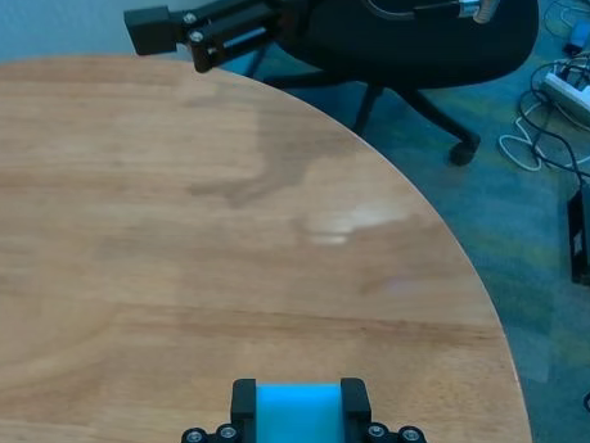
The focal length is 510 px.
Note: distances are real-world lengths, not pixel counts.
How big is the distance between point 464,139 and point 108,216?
1138 millimetres

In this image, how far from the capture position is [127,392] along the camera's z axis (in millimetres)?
275

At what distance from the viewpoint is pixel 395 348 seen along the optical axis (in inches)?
11.70

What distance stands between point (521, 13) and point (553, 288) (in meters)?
0.584

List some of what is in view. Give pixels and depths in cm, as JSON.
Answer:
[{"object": "black office chair", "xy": [415, 39], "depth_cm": 95.7}]

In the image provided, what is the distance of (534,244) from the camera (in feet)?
3.993

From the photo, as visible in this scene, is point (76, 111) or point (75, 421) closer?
point (75, 421)

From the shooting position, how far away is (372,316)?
308 millimetres

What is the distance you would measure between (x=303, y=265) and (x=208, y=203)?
0.268 ft

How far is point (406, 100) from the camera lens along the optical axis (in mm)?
1374

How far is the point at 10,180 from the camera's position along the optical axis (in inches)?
14.10

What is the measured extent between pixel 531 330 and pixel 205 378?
993mm

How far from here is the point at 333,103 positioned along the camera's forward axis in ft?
4.747

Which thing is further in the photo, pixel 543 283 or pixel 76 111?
pixel 543 283

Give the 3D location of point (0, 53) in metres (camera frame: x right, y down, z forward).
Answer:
(-0.353, -0.202, 0.598)

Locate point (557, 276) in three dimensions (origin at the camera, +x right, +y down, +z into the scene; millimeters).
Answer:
(596, 127, 1170)

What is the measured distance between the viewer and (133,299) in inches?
12.13

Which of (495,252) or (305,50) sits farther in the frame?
(495,252)
